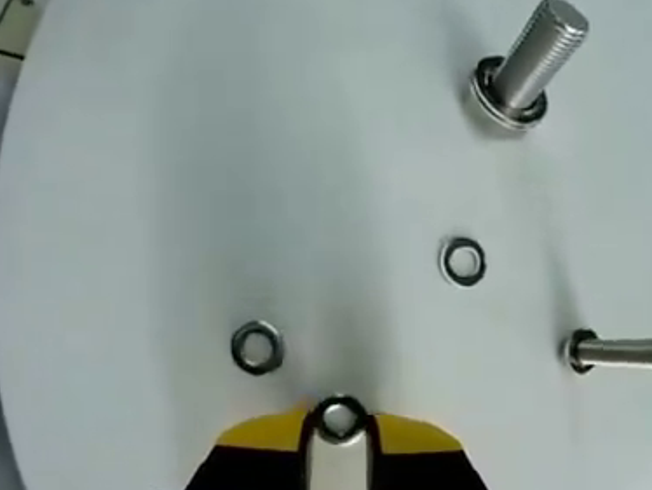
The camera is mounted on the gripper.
closer: the point at 483,262 or the point at 161,20 = point at 483,262
estimated 3D distance, the point at 483,23 to the point at 534,325 (millimeters) = 154
dist the point at 483,262 to the point at 96,274 (millimeters) = 154
